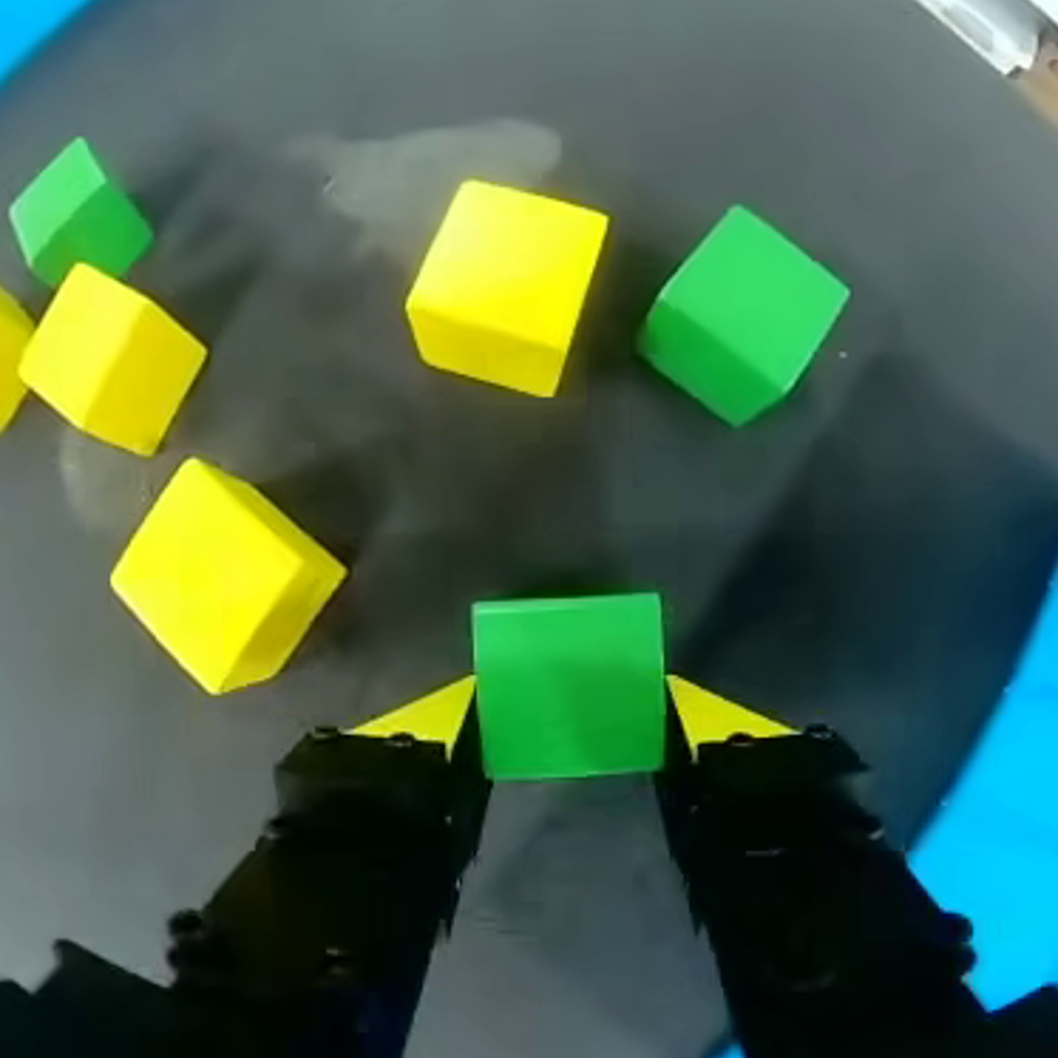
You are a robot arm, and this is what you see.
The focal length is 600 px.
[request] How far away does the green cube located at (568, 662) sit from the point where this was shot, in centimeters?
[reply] 8.7 centimeters or so.
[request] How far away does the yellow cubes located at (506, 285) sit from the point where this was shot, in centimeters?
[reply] 9.8 centimeters or so.
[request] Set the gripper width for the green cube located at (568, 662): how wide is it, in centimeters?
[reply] It measures about 2.9 centimeters.
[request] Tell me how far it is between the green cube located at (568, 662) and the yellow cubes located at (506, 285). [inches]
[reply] I get 2.5 inches.
